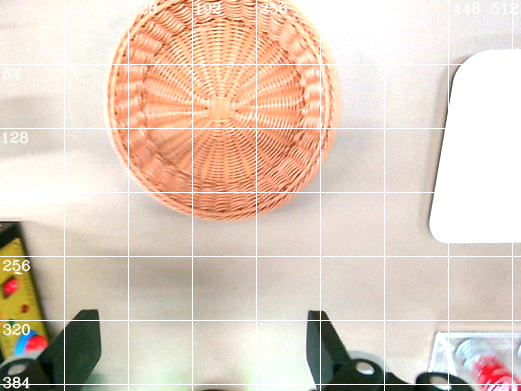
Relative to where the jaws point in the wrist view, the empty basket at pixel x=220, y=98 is 13.8 cm up.
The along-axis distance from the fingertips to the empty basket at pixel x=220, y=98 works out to 33.5 cm.
